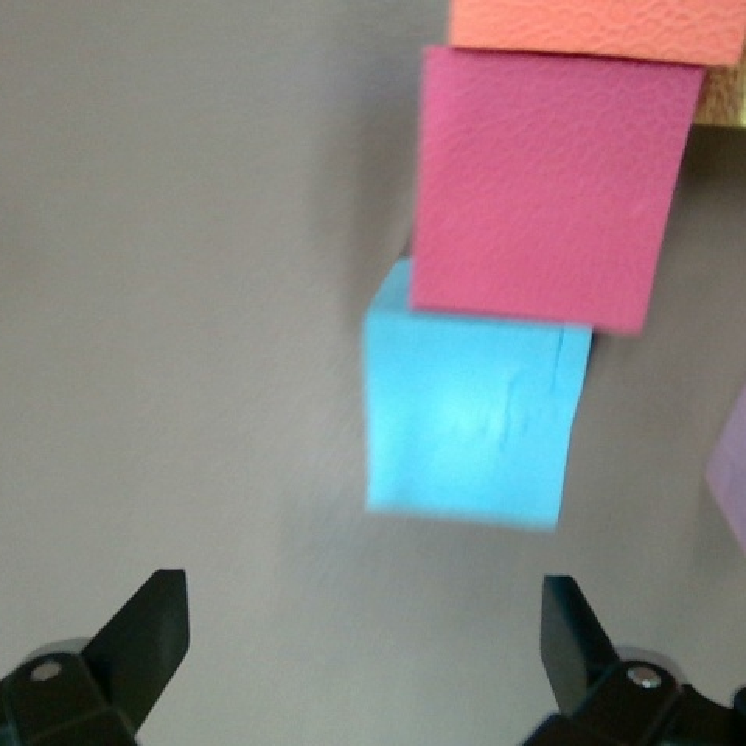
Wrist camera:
sideways offset the light blue cube at pixel (470,411) vs gripper

Looks like 2.8 centimeters to the right.

From the gripper's perspective, how far above or below its aim is the light blue cube at pixel (470,411)?

Around 5.4 centimeters up, I think.

